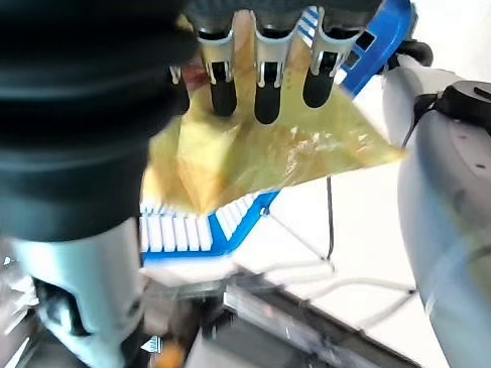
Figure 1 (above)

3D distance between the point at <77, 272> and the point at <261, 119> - 13 centimetres
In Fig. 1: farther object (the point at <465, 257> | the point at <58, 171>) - the point at <465, 257>
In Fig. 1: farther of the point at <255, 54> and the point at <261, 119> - the point at <261, 119>
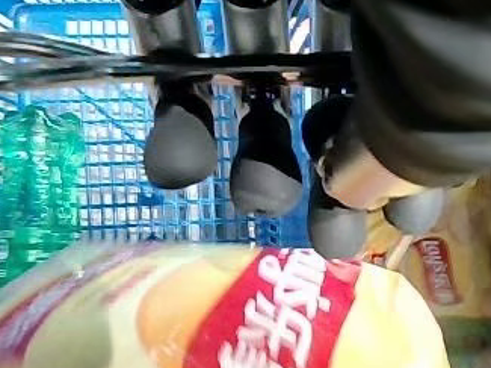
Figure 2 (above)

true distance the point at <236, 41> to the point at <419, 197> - 6 centimetres
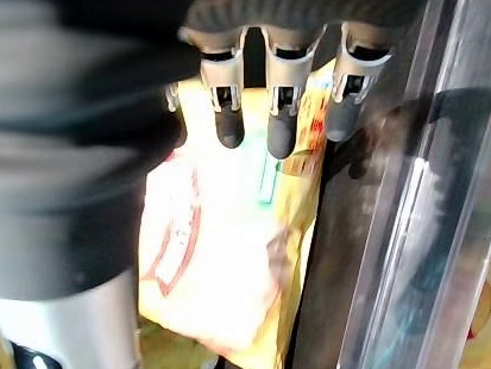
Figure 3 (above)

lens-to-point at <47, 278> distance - 6 centimetres
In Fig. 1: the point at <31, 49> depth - 6 centimetres
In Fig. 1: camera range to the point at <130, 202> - 11 centimetres
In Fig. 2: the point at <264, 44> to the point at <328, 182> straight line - 4 centimetres
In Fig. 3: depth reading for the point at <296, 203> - 23 centimetres
